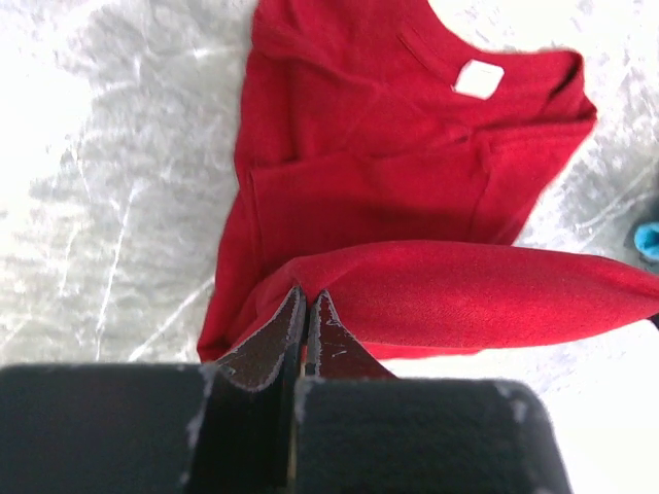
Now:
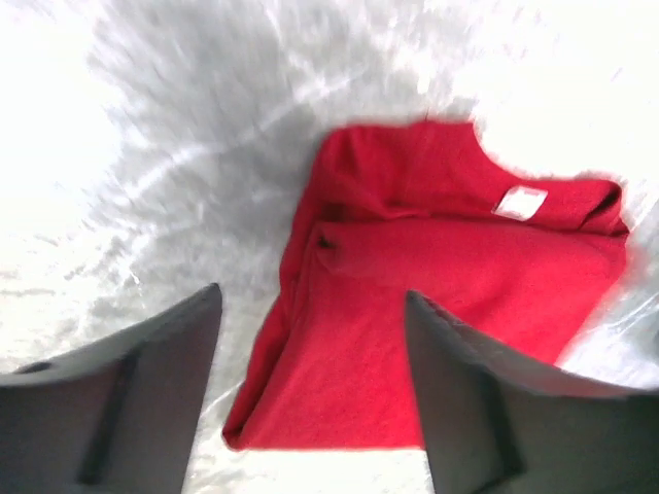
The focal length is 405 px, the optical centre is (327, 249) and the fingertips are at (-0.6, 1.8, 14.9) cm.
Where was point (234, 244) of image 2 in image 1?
[180, 112]
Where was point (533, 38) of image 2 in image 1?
out of view
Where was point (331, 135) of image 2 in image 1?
out of view
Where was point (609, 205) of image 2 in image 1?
[570, 81]
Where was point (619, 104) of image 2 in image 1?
out of view
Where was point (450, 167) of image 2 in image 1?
[400, 33]
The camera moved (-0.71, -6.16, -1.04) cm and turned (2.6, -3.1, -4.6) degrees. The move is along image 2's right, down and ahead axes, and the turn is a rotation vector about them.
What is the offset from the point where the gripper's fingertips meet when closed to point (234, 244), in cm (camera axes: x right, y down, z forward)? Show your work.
In image 1: (180, 112)
Lens distortion: small
With the camera's turn undone = (180, 112) rotated by (-2.6, 3.1, 4.6) degrees = (217, 124)
Shift in y = 124 - 244 = -120 px
Pixels from centre = 124 - 249 = -125 px
Depth = (focal length · move down - pixels from centre · move ahead) / shift = (405 · (-6.16) - (-125) · (-1.04)) / (-120) = (-2494.8 - 130) / (-120) = -2624.8 / (-120) = 21.9 cm
Right of the camera = (x - centre x) · depth / focal length = (234 - 327) · 21.9 / 405 = -5.0 cm
Down from the camera = (y - centre y) · depth / focal length = (244 - 249) · 21.9 / 405 = -0.3 cm
From the fingertips = (right, down, depth) - fingertips = (-5.0, -0.3, 21.9) - (-0.6, 1.8, 14.9) = (-4.4, -2.1, 7.0) cm
Between the fingers? no
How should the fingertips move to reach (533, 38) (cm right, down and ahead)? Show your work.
In image 1: out of view, so can't triangulate
Depth ≈ 21.7 cm
Right of the camera ≈ 11.2 cm
Down from the camera ≈ -11.5 cm
From the fingertips = (right, down, depth) - fingertips = (11.2, -11.5, 21.7) - (-0.6, 1.8, 14.9) = (11.8, -13.3, 6.8) cm
Between the fingers? no
